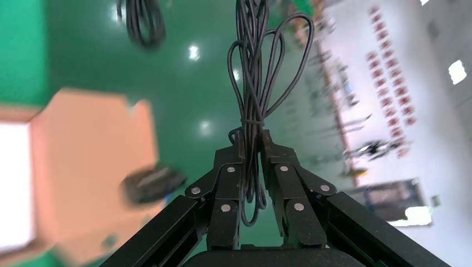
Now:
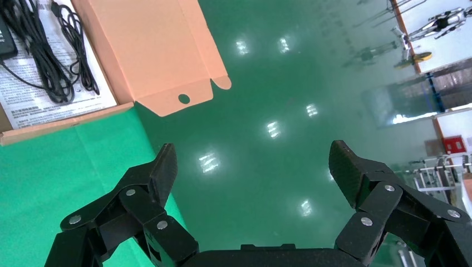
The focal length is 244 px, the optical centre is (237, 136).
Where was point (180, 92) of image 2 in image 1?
[110, 229]
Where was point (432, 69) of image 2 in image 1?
[367, 184]
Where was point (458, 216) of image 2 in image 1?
on the gripper
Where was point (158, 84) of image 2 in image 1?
[89, 221]
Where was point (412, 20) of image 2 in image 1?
[352, 140]
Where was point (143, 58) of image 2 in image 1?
[81, 193]
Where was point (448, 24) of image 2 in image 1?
[378, 150]
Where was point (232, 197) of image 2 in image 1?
out of view
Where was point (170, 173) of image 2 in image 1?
on the gripper
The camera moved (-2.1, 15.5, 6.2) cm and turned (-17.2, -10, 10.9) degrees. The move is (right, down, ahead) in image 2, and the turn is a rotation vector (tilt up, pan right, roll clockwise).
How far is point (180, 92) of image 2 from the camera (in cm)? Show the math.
Match in image 1: (110, 229)
Lens distortion: small
Corrected for the turn = (110, 229) rotated by (17.2, 10, -10.9) degrees = (177, 164)
Shift in y = 164 − 92 = 72 px
Pixels from centre = 164 − 136 = 28 px
Depth = (focal length × move down − pixels from centre × move ahead) / shift = (244 × 15.5 − 28 × 6.2) / 72 = (3782 − 173.6) / 72 = 3608.4 / 72 = 50.1 cm
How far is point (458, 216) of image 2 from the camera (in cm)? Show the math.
Match in image 1: it moves with the camera, so can't triangulate
Depth by eye ≈ 8.6 cm
